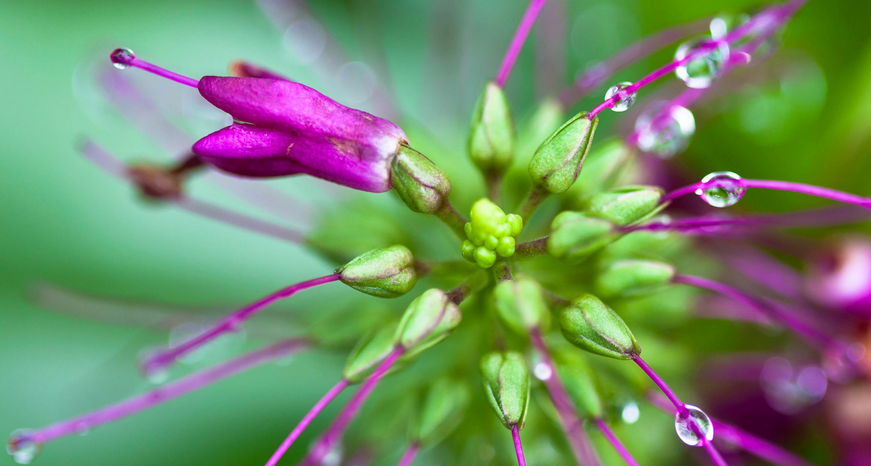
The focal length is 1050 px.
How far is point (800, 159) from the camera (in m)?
0.06
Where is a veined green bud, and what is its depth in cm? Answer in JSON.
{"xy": [491, 132], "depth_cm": 4.3}
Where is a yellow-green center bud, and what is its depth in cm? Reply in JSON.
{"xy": [490, 234], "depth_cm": 4.1}
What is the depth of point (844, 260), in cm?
5.5
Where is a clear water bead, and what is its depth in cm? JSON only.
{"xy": [664, 129], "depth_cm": 4.6}
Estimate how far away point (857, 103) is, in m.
0.05
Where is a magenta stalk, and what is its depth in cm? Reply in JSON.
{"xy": [160, 393], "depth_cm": 4.8}
